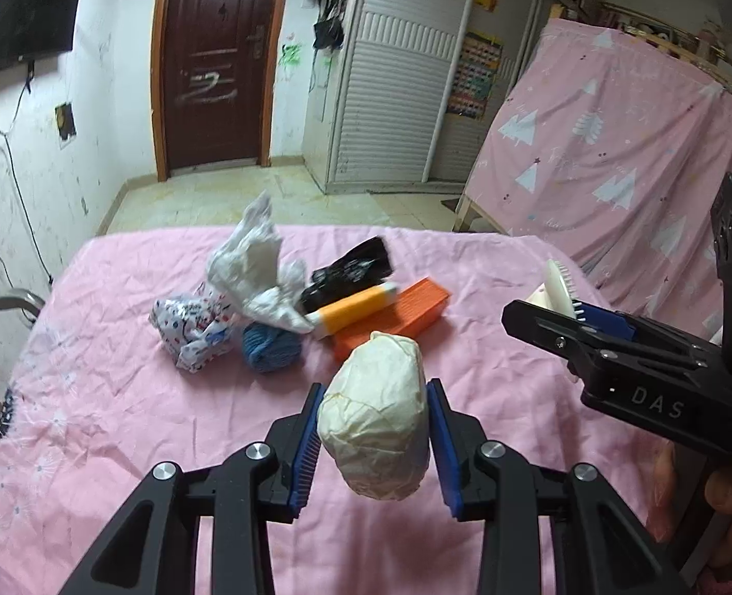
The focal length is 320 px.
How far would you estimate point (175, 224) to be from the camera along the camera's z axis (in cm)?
155.4

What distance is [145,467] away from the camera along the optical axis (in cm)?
11.7

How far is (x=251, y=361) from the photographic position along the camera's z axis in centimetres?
16.4

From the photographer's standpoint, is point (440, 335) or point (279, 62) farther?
point (279, 62)

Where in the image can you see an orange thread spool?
(354, 309)

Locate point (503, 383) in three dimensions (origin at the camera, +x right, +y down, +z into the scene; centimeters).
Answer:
(9.5, 5.9, 19.9)

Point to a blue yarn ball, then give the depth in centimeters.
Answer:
(272, 349), 16.4 centimeters

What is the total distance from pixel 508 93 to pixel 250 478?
269.7 cm

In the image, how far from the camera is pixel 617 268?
1022 mm

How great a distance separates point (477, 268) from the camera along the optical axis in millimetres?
292

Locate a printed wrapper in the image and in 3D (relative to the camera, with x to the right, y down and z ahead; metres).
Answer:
(192, 325), at (-0.101, 0.015, 0.164)

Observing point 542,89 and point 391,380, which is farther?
point 542,89

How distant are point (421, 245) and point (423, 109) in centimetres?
192.8

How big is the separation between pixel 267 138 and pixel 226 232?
2248 millimetres

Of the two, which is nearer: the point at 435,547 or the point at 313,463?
the point at 313,463

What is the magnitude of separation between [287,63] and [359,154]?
2.984 feet

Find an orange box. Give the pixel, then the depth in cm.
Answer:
(399,315), 20.0 cm

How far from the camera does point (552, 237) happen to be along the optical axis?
4.193 ft

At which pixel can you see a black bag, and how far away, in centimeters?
(352, 270), 19.5 centimeters

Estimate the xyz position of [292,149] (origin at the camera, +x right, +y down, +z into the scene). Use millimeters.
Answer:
(-586, -1174, 2271)

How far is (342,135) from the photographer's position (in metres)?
1.75

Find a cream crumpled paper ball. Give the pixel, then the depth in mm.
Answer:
(375,416), 83 mm

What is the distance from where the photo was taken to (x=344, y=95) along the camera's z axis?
1560 millimetres
